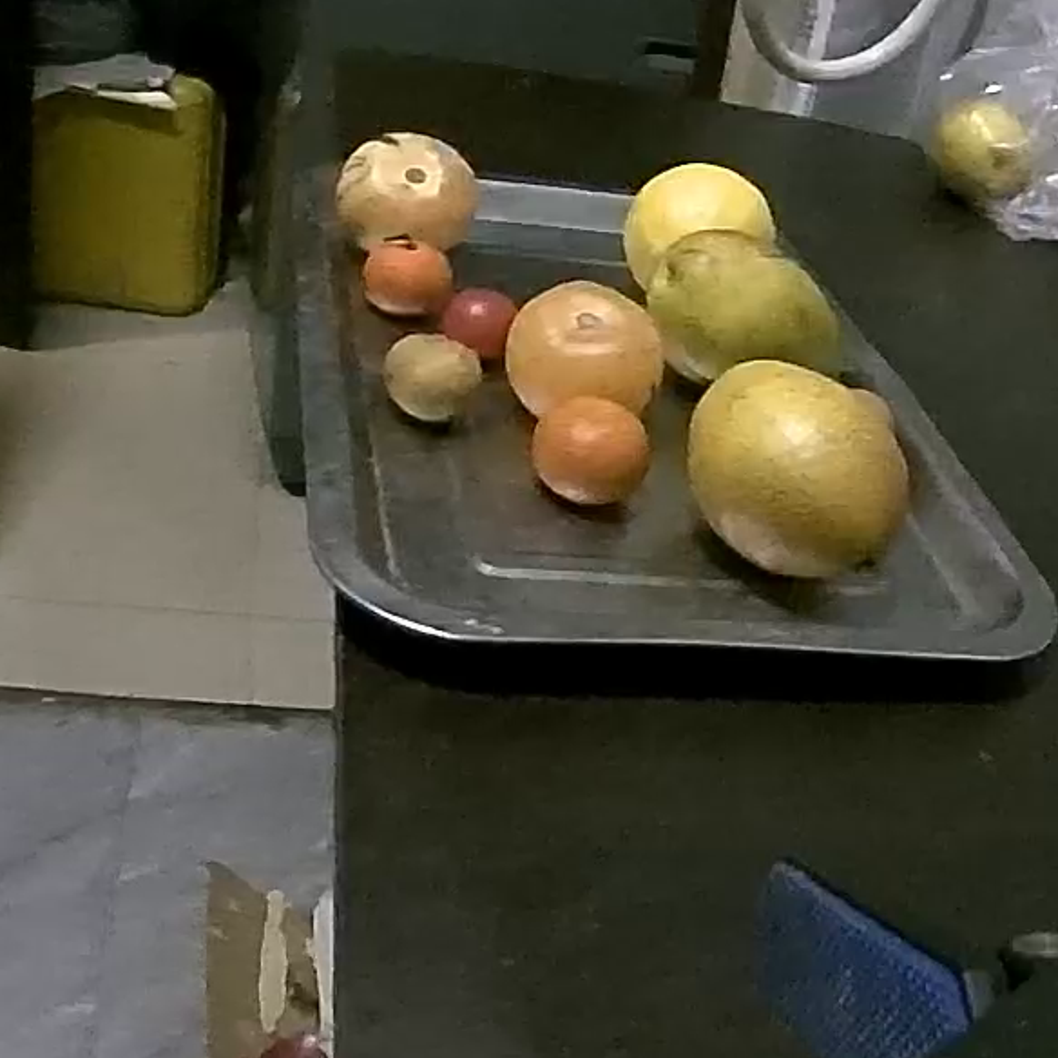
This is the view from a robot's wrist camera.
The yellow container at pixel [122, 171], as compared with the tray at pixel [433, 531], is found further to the left in the image.
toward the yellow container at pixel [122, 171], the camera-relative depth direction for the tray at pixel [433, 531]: farther
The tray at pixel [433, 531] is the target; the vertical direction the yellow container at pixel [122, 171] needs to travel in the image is down.
